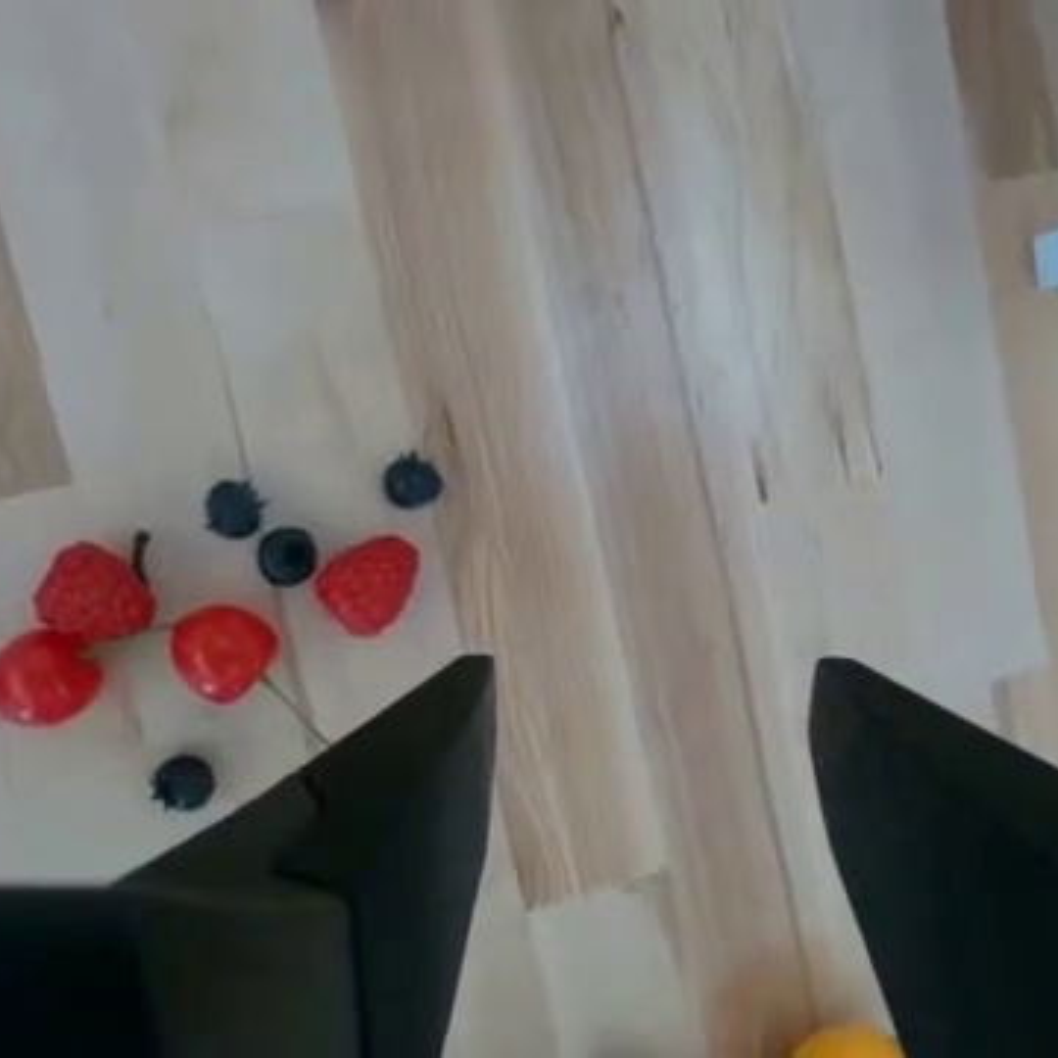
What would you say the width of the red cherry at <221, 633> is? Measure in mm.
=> Approximately 23 mm.
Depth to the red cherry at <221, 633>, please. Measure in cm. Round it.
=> I'd say 23 cm.
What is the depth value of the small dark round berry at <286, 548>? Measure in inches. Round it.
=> 10 in, roughly.
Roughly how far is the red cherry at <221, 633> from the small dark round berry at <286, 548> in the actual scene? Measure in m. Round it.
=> Straight line: 0.03 m.
